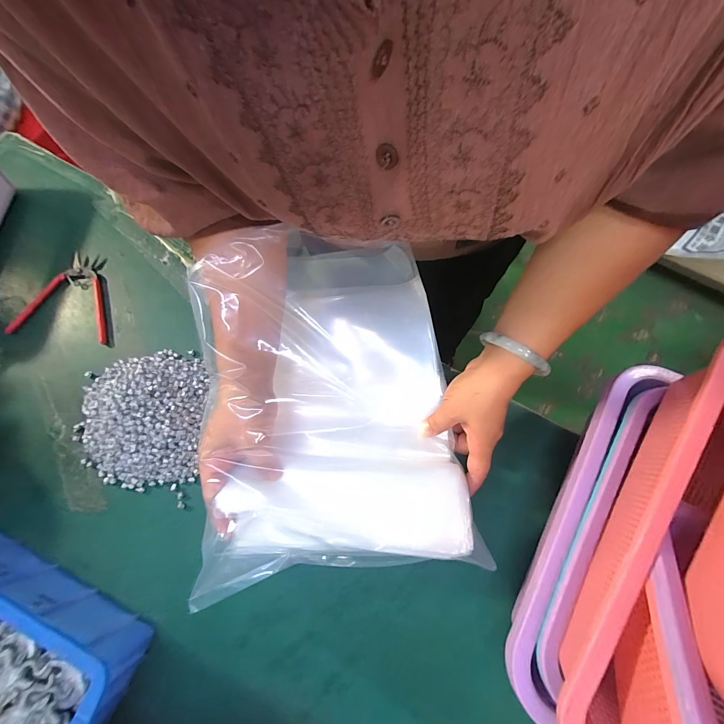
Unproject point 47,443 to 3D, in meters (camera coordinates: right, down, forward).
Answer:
(-0.389, 0.100, 0.398)

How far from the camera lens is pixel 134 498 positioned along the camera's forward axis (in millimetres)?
371

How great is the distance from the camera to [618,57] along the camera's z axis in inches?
4.79

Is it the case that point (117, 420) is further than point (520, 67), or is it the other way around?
point (117, 420)

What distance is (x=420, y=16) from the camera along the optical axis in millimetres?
127

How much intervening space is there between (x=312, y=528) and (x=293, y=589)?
10.0 centimetres

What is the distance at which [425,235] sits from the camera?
0.228 meters

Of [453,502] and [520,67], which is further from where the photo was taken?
[453,502]

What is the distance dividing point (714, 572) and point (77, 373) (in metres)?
0.620

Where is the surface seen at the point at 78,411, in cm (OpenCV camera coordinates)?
(-35.2, 6.2, 39.9)

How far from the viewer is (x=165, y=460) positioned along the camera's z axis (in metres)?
0.367

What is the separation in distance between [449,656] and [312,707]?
141 mm

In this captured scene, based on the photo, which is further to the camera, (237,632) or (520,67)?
(237,632)

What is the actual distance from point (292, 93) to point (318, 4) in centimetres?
3.2

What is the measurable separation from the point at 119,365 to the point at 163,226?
226 millimetres

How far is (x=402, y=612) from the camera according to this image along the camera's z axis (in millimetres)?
326

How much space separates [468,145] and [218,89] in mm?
122

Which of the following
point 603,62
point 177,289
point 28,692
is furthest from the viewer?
point 177,289

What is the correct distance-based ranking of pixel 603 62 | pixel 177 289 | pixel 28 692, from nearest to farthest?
pixel 603 62, pixel 28 692, pixel 177 289

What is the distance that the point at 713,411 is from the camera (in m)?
0.203

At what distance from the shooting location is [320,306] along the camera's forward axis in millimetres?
405

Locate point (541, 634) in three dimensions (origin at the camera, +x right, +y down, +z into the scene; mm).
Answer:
(135, 205, 242)

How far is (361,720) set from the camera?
1.016ft
